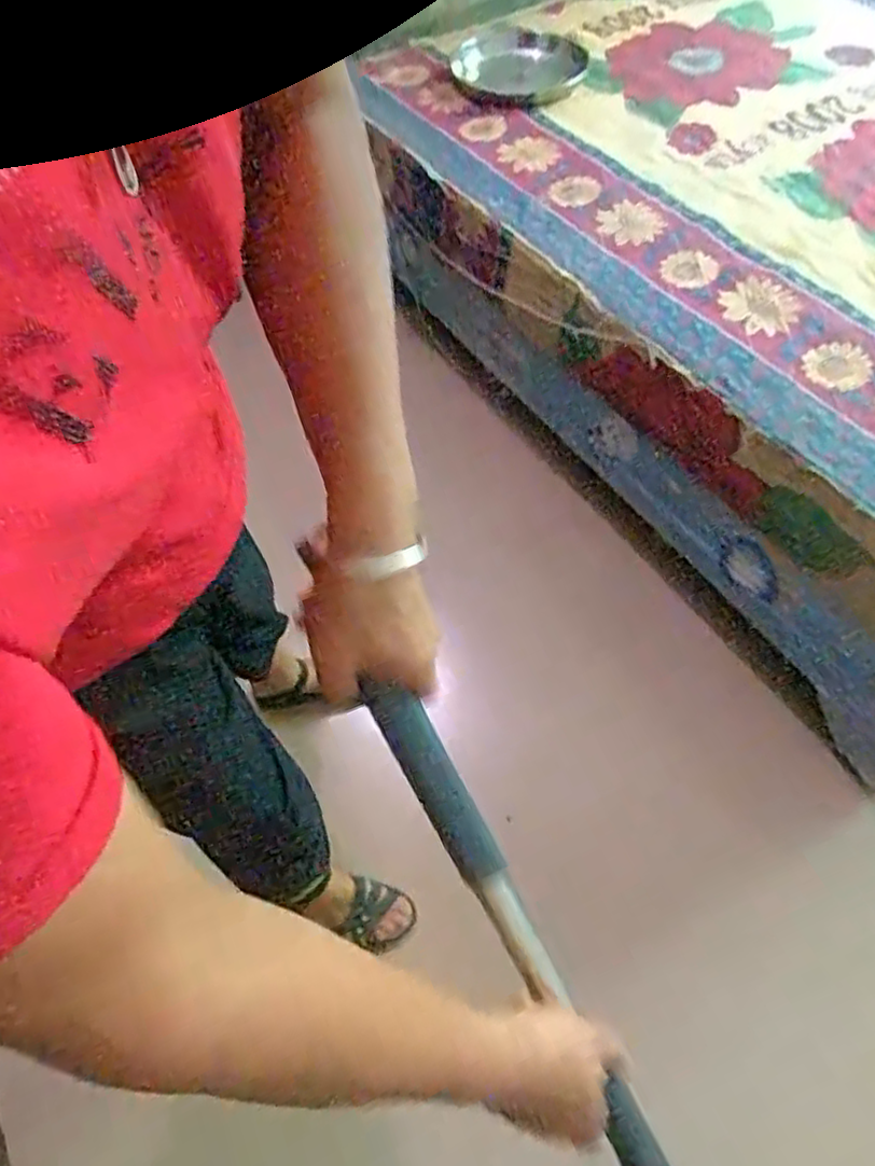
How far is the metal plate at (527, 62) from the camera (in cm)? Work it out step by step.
Edges: (449, 59), (586, 72)
True span ≈ 28.0 cm
Span in pixels = sqrt((586 - 449)^2 + (72 - 59)^2) = 138 px
Focal length ≈ 720 px
Distance = focal length * true span / span in pixels = 720 * 28.0 / 138 = 146.1 cm
